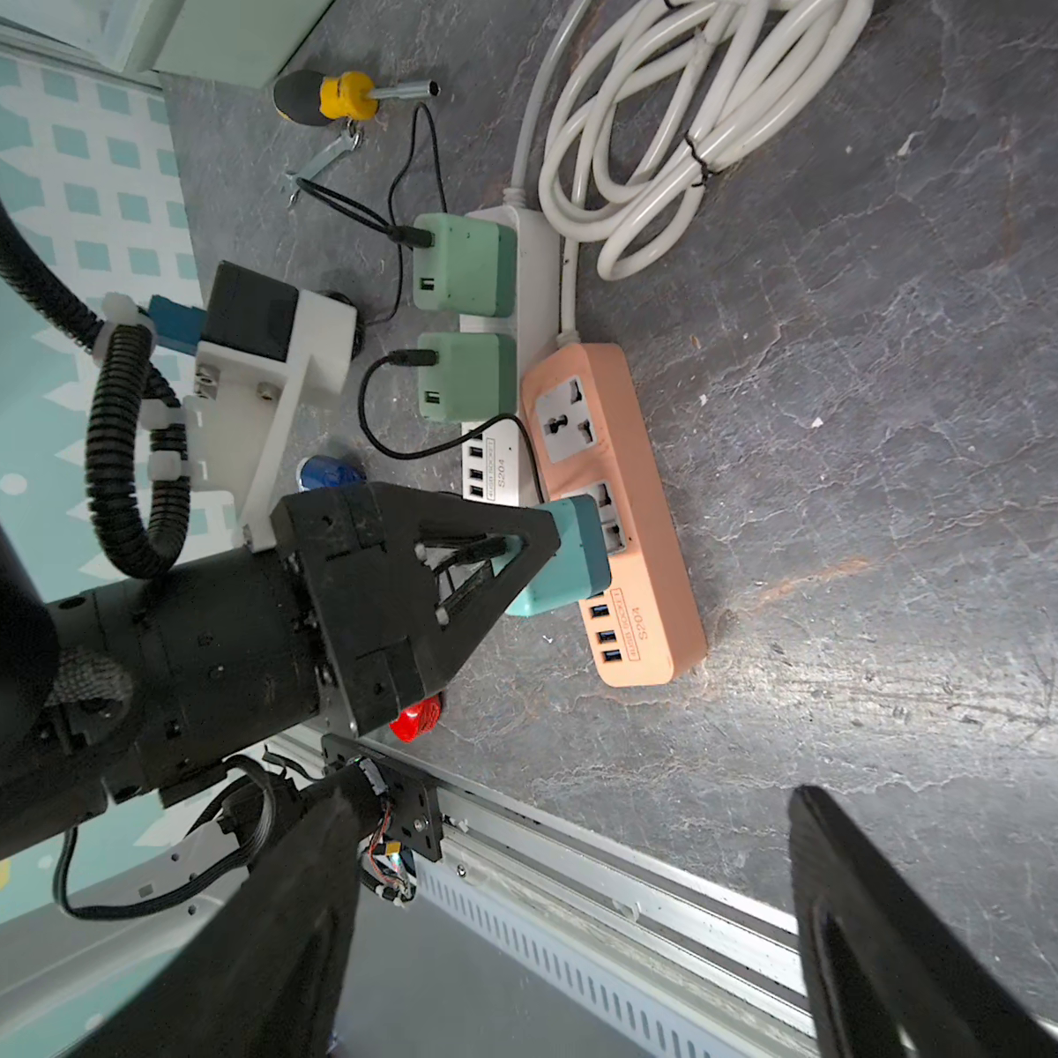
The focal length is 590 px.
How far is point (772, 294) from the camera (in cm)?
25.0
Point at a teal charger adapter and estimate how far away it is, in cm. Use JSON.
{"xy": [465, 270], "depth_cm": 28.0}
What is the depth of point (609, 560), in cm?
29.2
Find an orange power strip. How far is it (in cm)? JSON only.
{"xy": [582, 413], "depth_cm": 29.1}
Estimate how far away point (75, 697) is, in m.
0.152
